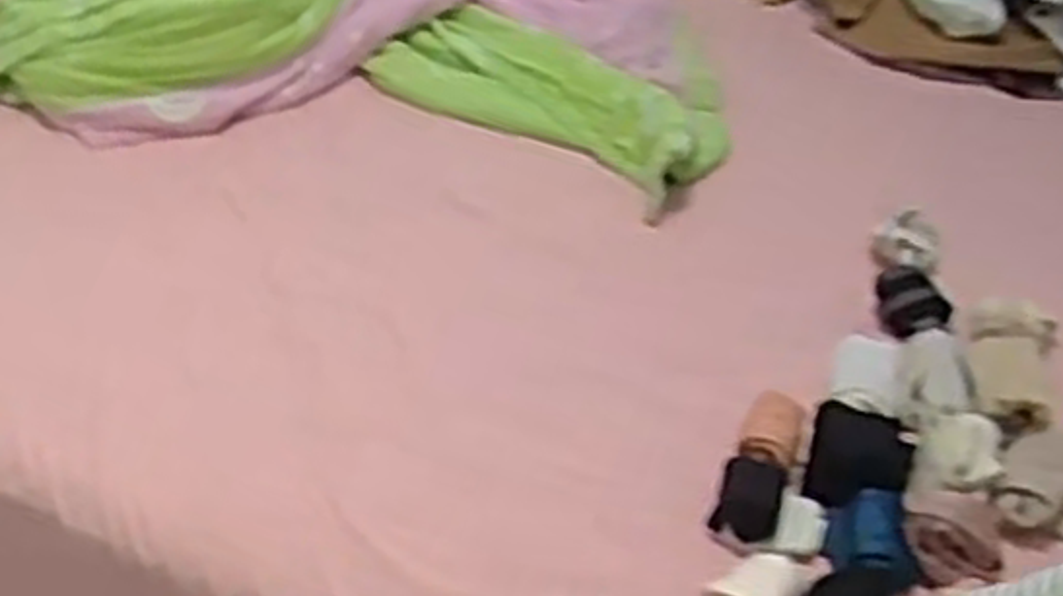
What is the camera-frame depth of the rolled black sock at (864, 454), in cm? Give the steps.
Edge pixels: (808, 454), (913, 454)
True size across the view ≈ 9.0 cm
Apparent size = 913 − 808 = 105 px
Focal length ≈ 1410 px
Distance = focal length × true size / apparent size = 1410 × 9.0 / 105 = 120.9 cm
